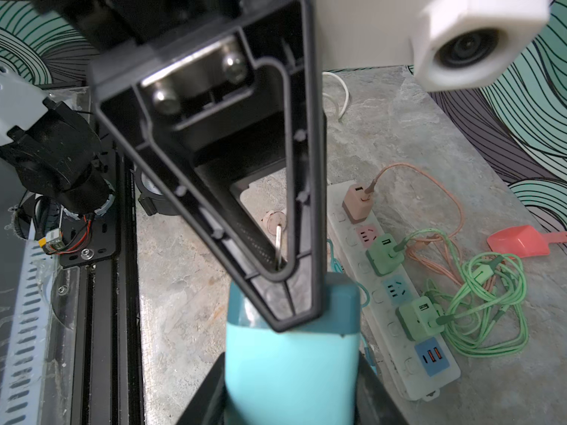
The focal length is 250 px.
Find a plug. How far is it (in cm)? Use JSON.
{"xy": [357, 201], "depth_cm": 36.8}
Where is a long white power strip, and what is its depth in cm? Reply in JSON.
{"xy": [421, 365], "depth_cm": 31.2}
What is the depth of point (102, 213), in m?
0.382
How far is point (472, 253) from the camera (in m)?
0.435
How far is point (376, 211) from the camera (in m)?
0.456
